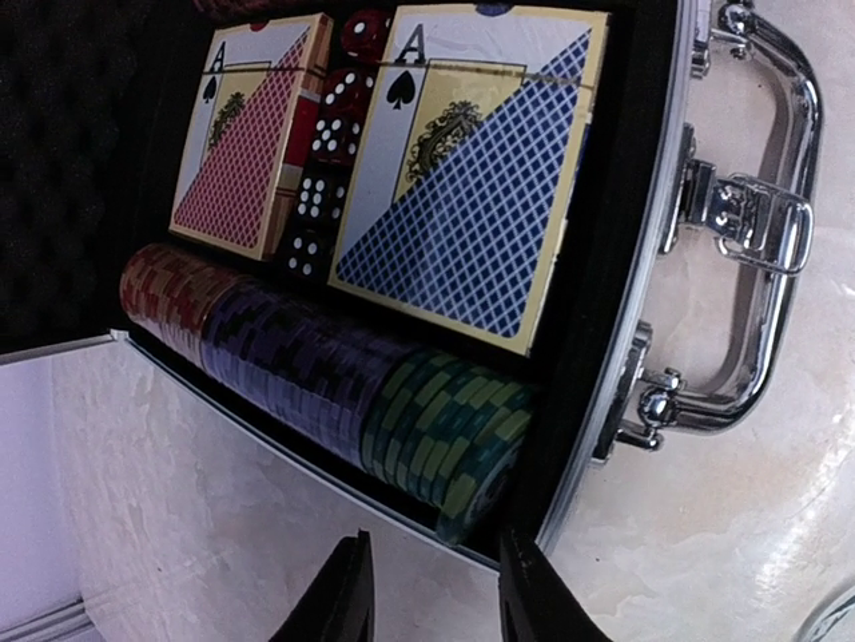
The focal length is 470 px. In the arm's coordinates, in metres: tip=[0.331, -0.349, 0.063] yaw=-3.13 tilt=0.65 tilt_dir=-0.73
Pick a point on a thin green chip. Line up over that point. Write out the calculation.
Thin green chip: at (398, 451)
Going straight down, the gripper lands at: (457, 535)
Gap right in the image ≈ -0.014 m
Gap up in the image ≈ 0.020 m
Image right, in the arm's axes = (cos(yaw), sin(yaw)) = (cos(-3.13), sin(-3.13)) = (-1.000, -0.012)
Image up, in the arm's axes = (-sin(yaw), cos(yaw)) = (0.012, -1.000)
Move = gap right × image right + gap up × image up = -0.014 × (-1.000, -0.012) + 0.020 × (0.012, -1.000) = (0.014, -0.020) m
Goal = tip + move = (0.331, -0.349) + (0.014, -0.020) = (0.345, -0.369) m
Length of the move = √(0.014² + (-0.020)²) = 0.024 m
Lined up before moving (within 0.02 m)? 0.024 ≥ 0.02, so no
